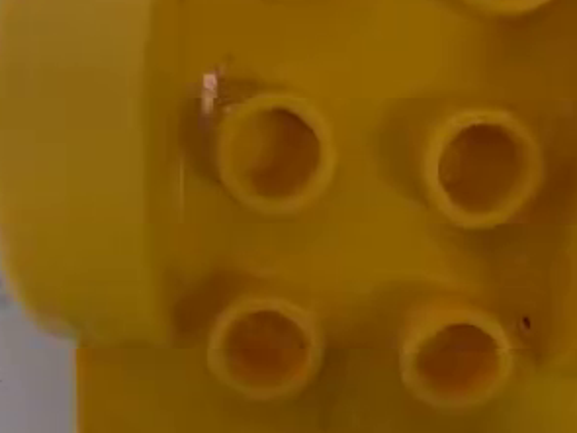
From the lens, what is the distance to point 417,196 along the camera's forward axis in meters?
0.067

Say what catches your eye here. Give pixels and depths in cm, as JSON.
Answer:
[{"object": "hollow studs", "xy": [278, 153], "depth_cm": 6.6}]

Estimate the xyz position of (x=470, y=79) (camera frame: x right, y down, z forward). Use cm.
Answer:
(1.5, -1.1, 6.5)

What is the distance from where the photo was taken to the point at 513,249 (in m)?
0.067

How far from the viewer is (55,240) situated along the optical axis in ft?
0.200

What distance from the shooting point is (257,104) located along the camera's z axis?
6.4cm

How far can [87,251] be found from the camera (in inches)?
2.41

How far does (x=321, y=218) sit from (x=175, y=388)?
0.071 feet

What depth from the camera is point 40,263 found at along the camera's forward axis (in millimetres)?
62

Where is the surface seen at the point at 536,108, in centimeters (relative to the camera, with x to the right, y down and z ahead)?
(2.1, -0.9, 6.5)

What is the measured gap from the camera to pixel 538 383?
70 mm

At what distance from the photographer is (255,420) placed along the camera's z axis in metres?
0.072

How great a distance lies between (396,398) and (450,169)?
2.2 centimetres

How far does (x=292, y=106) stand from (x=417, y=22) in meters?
0.013
